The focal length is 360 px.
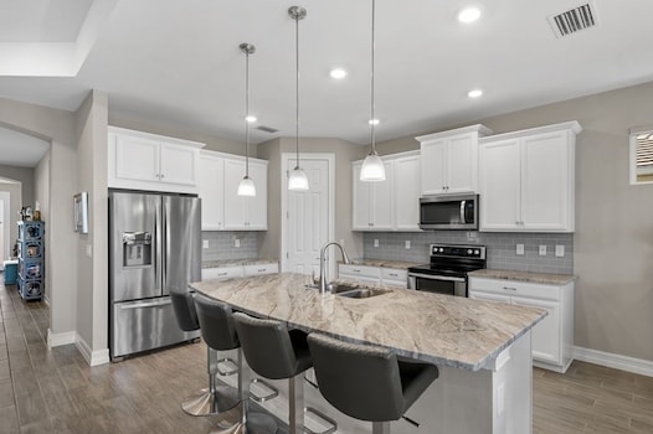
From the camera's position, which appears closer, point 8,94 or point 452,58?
point 452,58

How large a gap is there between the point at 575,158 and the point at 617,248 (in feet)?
3.32

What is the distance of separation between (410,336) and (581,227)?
316 centimetres

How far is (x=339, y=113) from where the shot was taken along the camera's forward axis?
14.4 ft

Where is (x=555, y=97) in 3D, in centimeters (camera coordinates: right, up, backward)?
(244, 127, -370)

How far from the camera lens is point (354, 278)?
5.23 m

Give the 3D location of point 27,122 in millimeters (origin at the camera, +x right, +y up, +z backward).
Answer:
(-3221, 1018, -4128)

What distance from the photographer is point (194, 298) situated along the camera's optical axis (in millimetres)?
2345

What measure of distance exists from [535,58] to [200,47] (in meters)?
2.70

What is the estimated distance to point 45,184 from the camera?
6.85 m

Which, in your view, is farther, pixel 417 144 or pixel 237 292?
pixel 417 144

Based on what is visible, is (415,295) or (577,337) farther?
(577,337)

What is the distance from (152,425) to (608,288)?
13.9 ft

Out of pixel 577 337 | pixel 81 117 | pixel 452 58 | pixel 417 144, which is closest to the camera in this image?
pixel 452 58

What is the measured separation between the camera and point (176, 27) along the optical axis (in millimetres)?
2634

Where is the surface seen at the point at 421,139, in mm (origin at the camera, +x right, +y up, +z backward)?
(1231, 989, -4555)

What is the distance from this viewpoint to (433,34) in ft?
8.53

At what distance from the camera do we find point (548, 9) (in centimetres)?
228

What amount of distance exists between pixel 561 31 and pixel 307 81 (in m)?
2.10

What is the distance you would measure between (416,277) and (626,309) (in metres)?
2.10

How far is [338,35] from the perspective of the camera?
8.78 feet

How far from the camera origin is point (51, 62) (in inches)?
136

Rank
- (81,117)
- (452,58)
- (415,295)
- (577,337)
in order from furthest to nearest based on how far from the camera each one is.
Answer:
(81,117) > (577,337) > (452,58) > (415,295)
